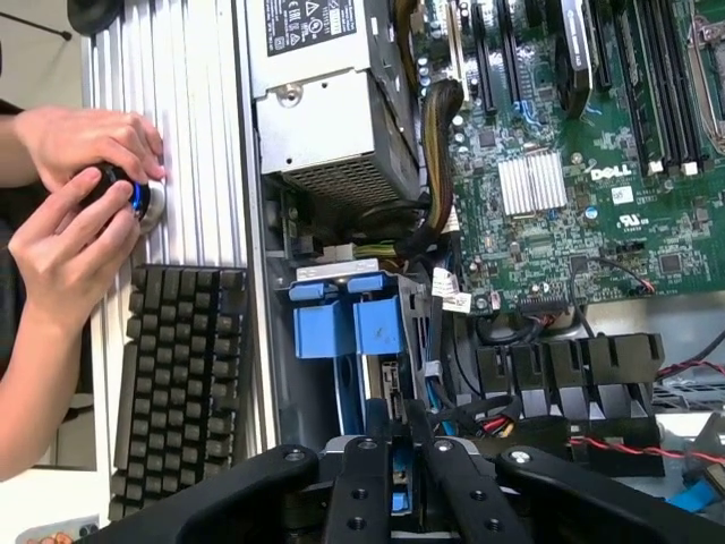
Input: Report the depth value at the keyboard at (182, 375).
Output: 398 millimeters
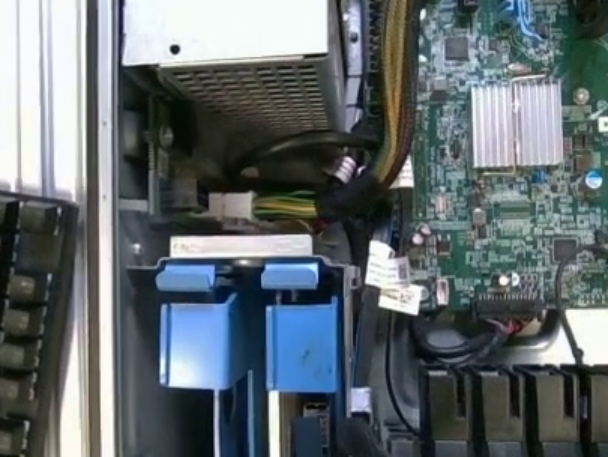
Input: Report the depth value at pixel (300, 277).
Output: 176 millimeters
